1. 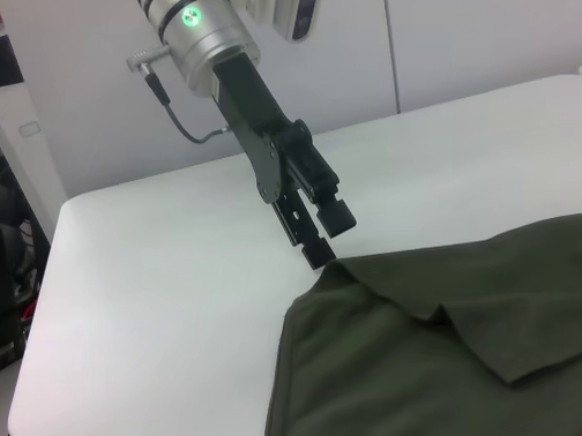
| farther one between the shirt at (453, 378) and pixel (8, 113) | pixel (8, 113) |
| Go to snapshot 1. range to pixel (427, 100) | 0.813m |
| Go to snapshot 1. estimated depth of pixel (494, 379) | 0.361m |
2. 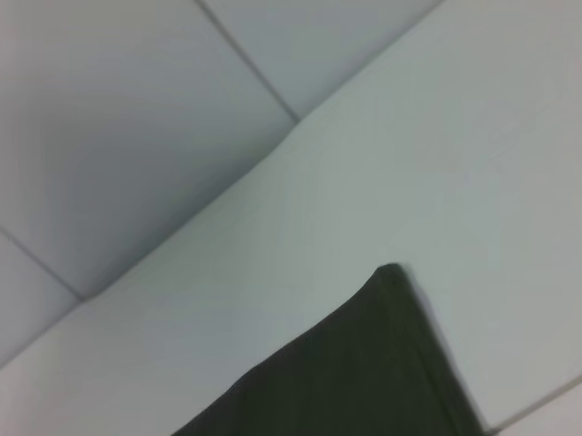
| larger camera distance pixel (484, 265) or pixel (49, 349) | pixel (49, 349) |
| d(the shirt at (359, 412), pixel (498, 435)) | 0.095m |
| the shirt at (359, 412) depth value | 0.403m |
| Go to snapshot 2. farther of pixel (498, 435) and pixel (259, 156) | pixel (259, 156) |
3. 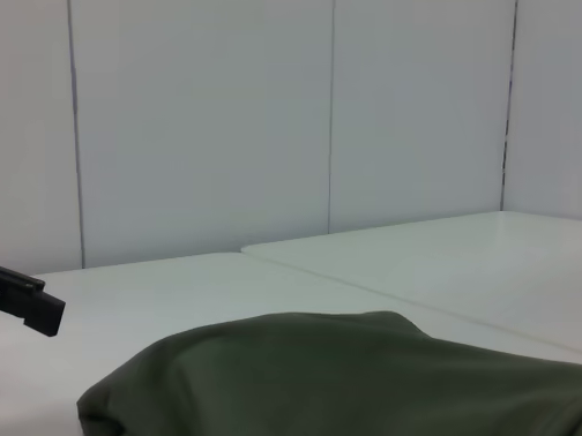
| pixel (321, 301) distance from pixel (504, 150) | 0.692m |
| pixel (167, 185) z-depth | 0.871m |
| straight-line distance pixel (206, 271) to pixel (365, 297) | 0.203m |
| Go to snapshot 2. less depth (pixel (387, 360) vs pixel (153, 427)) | pixel (387, 360) |
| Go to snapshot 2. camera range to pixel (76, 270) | 0.948m |
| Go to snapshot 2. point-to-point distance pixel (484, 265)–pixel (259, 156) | 0.518m |
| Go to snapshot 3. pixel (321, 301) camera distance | 0.678m |
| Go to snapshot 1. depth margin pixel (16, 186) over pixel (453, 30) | 1.079m |
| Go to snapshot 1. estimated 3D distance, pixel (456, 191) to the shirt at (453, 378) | 0.243m |
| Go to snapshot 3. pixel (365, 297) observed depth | 0.695m |
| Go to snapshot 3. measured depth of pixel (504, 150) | 1.244m |
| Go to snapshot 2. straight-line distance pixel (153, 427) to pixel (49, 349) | 0.402m |
